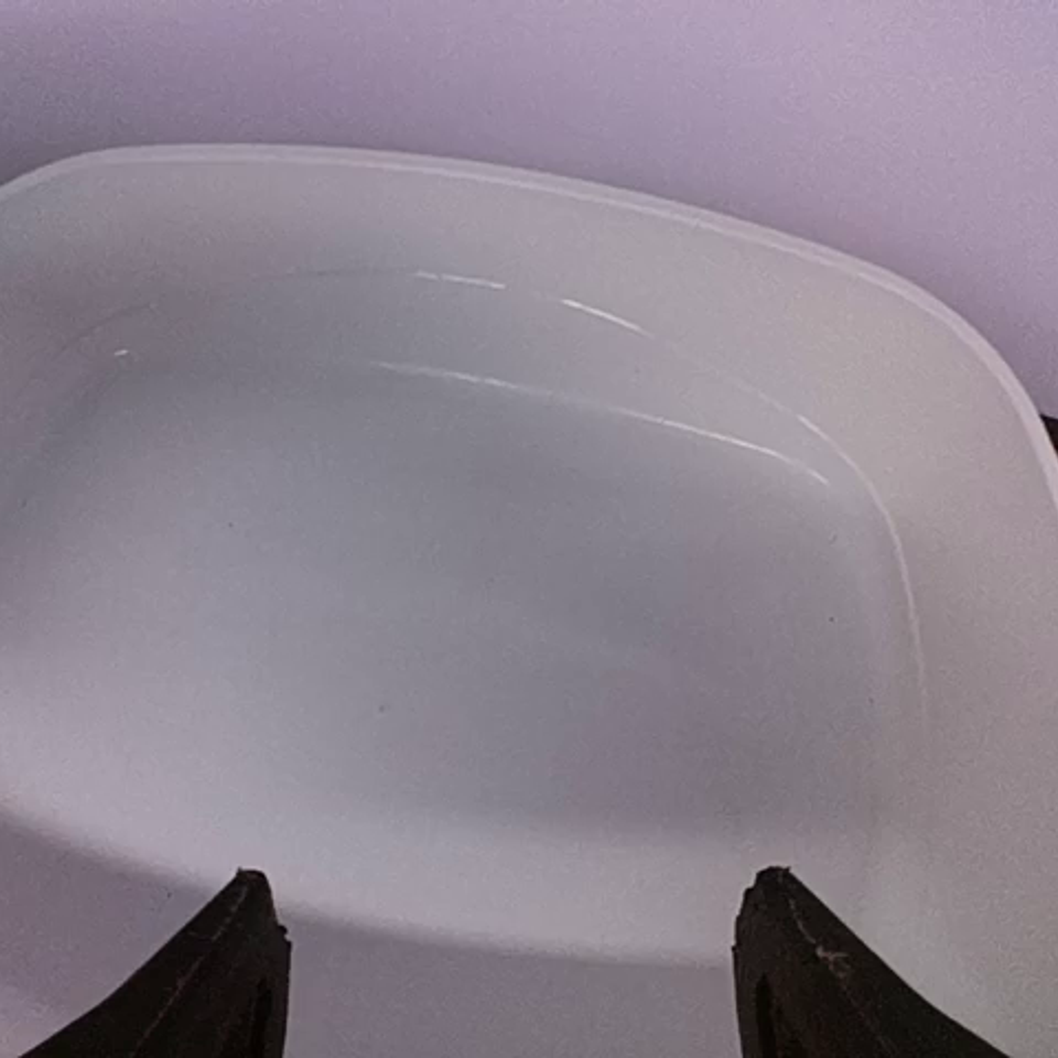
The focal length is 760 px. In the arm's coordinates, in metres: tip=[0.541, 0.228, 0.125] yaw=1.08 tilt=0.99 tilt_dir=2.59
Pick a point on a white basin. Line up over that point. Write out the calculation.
White basin: at (1023, 508)
Going straight down, the gripper lands at: (474, 925)
Gap right in the image ≈ 0.150 m
Gap up in the image ≈ 0.095 m
Image right, in the arm's axes = (cos(yaw), sin(yaw)) = (cos(1.08), sin(1.08)) = (0.471, 0.882)
Image up, in the arm's axes = (-sin(yaw), cos(yaw)) = (-0.882, 0.471)
Move = gap right * image right + gap up * image up = 0.150 * (0.471, 0.882) + 0.095 * (-0.882, 0.471) = (-0.013, 0.177) m
Target = tip + move = (0.541, 0.228) + (-0.013, 0.177) = (0.528, 0.405) m
Distance to move = sqrt((-0.013)^2 + 0.177^2) = 0.177 m
Lined up before the move (within 0.02 m)? 0.177 >= 0.02, so no
